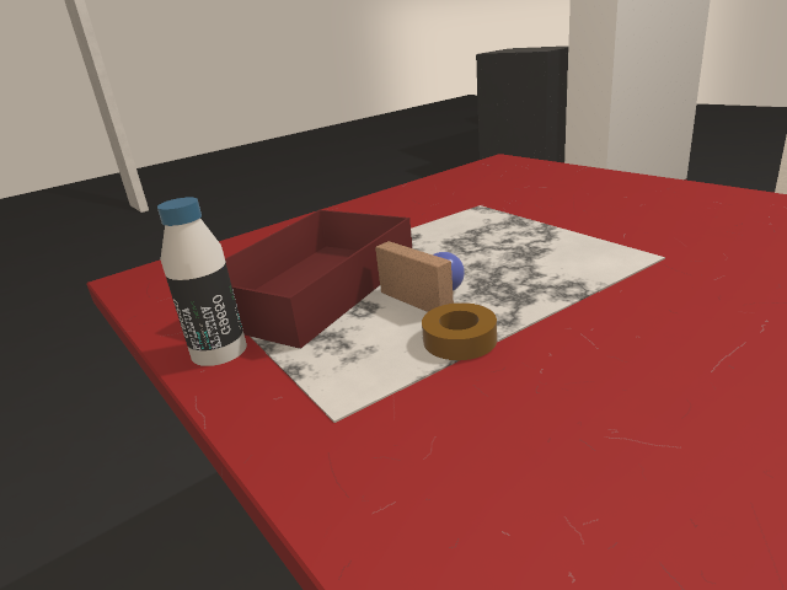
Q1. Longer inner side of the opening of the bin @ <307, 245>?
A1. About 8 inches

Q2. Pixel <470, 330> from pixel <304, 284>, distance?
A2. About 9 inches

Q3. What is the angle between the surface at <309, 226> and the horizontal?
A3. About 90°

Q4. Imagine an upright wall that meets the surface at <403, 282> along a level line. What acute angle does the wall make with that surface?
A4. About 0°

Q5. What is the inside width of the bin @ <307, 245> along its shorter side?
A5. About 5 inches

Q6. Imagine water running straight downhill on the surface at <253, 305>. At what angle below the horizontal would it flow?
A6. About 90°

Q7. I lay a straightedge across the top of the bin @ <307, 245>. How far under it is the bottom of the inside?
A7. About 2 inches

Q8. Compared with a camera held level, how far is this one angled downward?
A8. About 26°

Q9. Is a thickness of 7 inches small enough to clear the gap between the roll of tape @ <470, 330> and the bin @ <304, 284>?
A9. No

